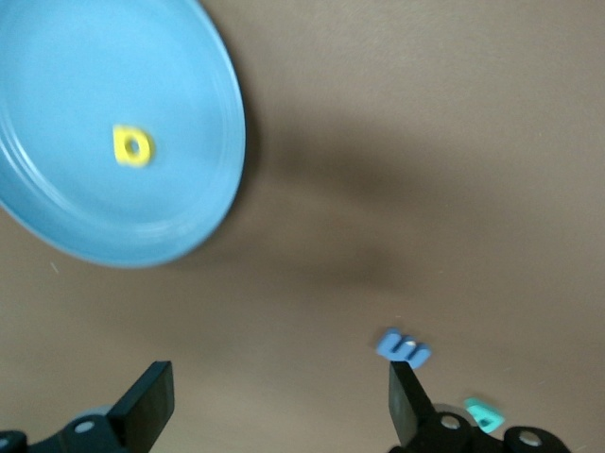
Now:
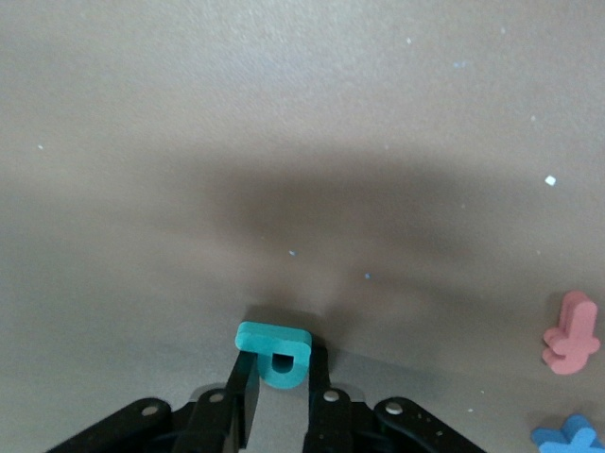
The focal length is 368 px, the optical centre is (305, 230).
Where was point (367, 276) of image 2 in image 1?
[540, 381]
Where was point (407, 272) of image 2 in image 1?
[562, 382]
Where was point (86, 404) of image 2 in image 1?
[366, 423]
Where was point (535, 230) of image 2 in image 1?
out of view
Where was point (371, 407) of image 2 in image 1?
[525, 441]
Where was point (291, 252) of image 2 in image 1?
[504, 368]
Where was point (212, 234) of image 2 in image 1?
[466, 356]
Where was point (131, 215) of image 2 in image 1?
[428, 344]
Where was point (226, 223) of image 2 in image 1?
[475, 352]
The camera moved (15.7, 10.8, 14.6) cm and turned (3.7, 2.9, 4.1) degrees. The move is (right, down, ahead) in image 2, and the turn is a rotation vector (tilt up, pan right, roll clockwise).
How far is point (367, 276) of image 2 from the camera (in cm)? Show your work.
Same point in image 1: (540, 381)
Lens distortion: small
With the camera's turn undone = (540, 381) rotated by (-3.7, -2.9, -4.1) degrees = (531, 388)
Disparity in x = 531 - 367 = 164 px
Pixels from centre = 531 - 305 = 226 px
Depth = (focal length * move right - pixels from centre * move ahead) / disparity = (368 * 15.7 - 226 * 14.6) / 164 = (5777.6 - 3299.6) / 164 = 2478 / 164 = 15.1 cm
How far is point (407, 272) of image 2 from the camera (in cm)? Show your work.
Same point in image 1: (562, 382)
Lens distortion: small
With the camera's turn undone = (562, 382) rotated by (-3.7, -2.9, -4.1) degrees = (552, 387)
Disparity in x = 552 - 407 = 145 px
Pixels from centre = 552 - 305 = 247 px
Depth = (focal length * move right - pixels from centre * move ahead) / disparity = (368 * 15.7 - 247 * 14.6) / 145 = (5777.6 - 3606.2) / 145 = 2171.4 / 145 = 15.0 cm
